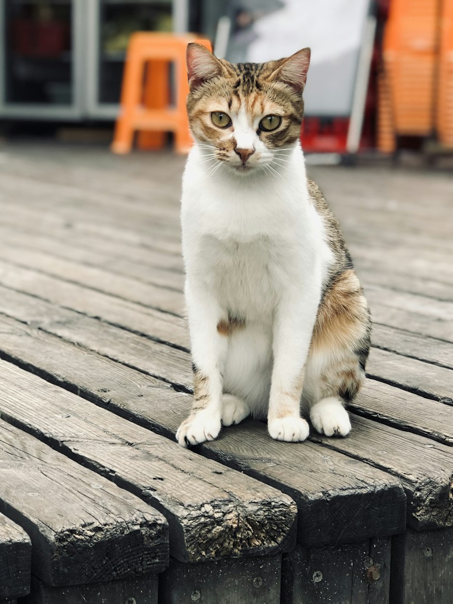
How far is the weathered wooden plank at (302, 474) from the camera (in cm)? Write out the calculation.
Edge pixels: (199, 447), (402, 531)
Physical size: about 34.0 cm
Size in pixels = sqrt((402 - 199)^2 + (531 - 447)^2) = 220 px
Focal length: about 980 px
Distance = focal length * physical size / size in pixels = 980 * 34.0 / 220 = 151.5 cm
